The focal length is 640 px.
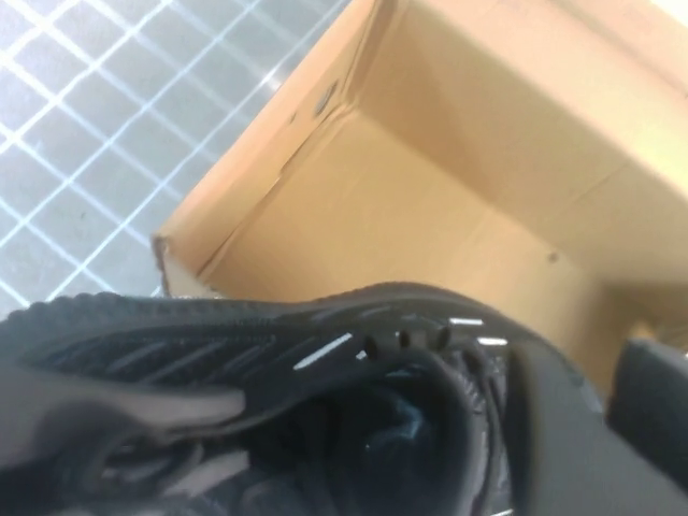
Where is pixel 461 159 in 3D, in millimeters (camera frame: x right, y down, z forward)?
(93, -78, 473)

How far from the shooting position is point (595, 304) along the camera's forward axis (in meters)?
0.493

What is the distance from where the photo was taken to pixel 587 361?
47.8cm

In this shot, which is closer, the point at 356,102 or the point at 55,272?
the point at 55,272

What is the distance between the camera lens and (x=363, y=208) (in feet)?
1.577

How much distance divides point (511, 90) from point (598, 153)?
0.213ft

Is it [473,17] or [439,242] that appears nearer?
[473,17]

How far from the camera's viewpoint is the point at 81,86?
0.470m

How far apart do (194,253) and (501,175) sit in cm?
22.6

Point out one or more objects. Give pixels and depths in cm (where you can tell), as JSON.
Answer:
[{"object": "box floor", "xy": [430, 215], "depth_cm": 48.9}, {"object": "shoe", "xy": [269, 349]}]

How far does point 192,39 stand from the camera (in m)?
0.499

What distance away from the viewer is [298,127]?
42.1cm

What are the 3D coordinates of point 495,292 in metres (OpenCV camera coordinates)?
(0.119, 0.020, 0.480)

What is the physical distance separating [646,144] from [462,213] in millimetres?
141

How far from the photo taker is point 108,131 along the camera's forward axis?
46.4cm

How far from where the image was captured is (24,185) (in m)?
0.442

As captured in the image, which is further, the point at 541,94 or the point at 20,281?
the point at 20,281

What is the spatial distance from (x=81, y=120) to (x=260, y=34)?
15.3cm
